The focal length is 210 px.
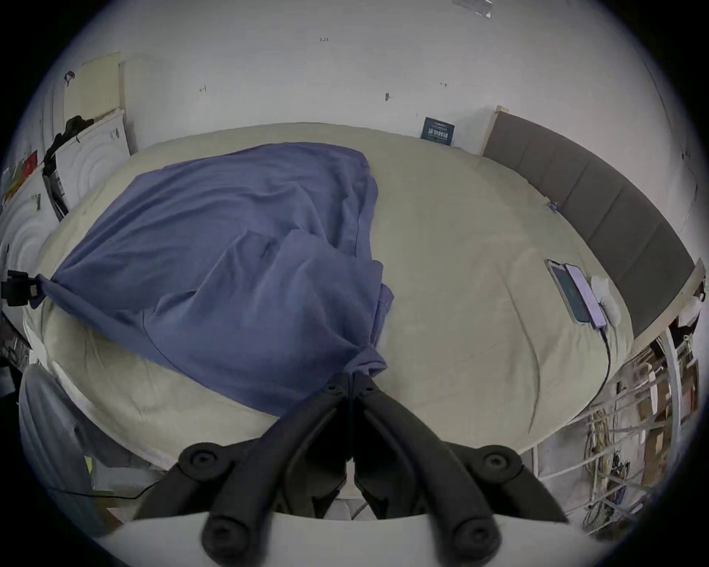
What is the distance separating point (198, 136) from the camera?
690 mm

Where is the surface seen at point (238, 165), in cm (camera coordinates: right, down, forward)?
(-22.8, -23.3, 32.9)

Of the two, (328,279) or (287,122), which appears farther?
(287,122)

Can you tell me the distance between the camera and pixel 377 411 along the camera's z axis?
7.1 cm

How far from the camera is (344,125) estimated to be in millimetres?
840

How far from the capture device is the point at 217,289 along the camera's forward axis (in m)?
0.180

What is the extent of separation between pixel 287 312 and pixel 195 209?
0.238 meters

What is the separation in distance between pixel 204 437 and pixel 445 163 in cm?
75.3

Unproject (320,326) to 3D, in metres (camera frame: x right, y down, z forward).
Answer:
(-0.028, 0.035, 0.170)

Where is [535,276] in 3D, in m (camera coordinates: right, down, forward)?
(0.295, -0.013, 0.258)

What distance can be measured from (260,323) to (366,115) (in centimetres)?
111.1

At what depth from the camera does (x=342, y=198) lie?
28.3 cm

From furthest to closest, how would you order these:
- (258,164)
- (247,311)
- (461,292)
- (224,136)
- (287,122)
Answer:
(287,122)
(224,136)
(258,164)
(461,292)
(247,311)

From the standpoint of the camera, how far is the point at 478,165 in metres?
0.606

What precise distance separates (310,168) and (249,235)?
18.7 centimetres

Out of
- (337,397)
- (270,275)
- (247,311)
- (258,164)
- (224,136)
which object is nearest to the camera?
(337,397)

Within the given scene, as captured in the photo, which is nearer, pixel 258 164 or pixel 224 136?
pixel 258 164

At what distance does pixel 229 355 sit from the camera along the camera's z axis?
0.147 metres

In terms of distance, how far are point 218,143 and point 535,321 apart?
0.915 metres

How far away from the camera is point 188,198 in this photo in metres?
0.257

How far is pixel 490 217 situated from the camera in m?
0.344

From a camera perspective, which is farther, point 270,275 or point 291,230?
point 291,230

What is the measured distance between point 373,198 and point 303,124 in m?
0.832
